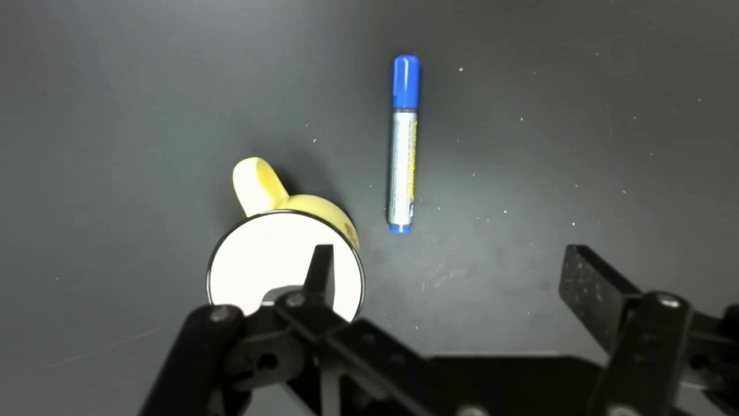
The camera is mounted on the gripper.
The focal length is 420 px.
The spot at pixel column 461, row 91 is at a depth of 32 cm.
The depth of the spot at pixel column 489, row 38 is 31 cm.
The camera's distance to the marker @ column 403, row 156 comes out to 31 cm.
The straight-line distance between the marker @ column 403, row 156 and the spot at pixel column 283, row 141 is 9 cm.
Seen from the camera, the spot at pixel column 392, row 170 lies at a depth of 32 cm.
